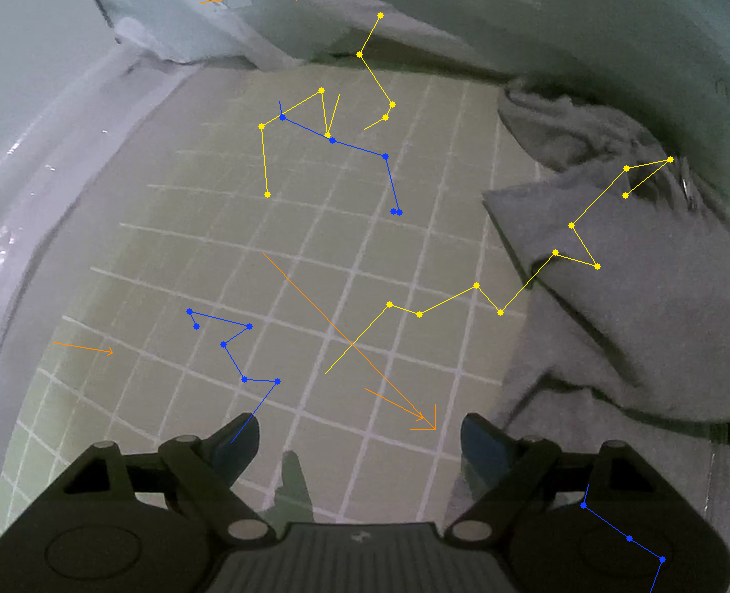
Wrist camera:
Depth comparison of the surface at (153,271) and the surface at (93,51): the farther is the surface at (93,51).
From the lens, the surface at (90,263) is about 25 cm away.
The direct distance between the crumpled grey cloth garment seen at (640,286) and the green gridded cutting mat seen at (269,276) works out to 25 cm.
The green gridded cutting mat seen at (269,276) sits 24 cm from the camera.
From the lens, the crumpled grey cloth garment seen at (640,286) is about 21 cm away.
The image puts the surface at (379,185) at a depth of 28 cm.
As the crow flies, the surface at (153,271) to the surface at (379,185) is 18 cm.
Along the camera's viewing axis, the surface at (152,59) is 39 cm out.
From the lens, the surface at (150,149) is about 32 cm away.
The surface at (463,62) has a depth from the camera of 35 cm.
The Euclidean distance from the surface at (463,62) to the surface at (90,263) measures 42 cm.
